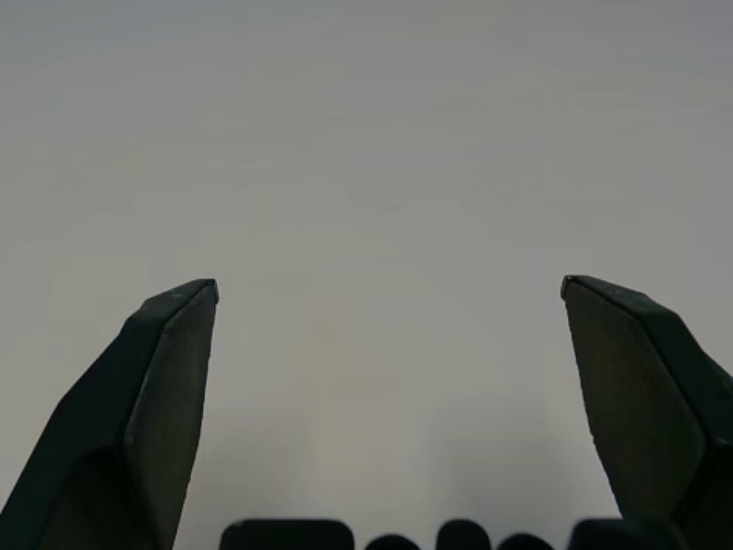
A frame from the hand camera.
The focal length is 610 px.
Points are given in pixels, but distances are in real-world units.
The estimated distance from the spot at pixel column 19, row 336 to the spot at pixel column 421, row 91 is 24.2 centimeters.
The camera is separated from the spot at pixel column 142, row 419 by 8.0 centimeters.
From the lens, the spot at pixel column 498, row 230 is about 26.3 centimeters away.
In this image, the depth of the spot at pixel column 250, row 450 is roughly 18.1 centimeters.
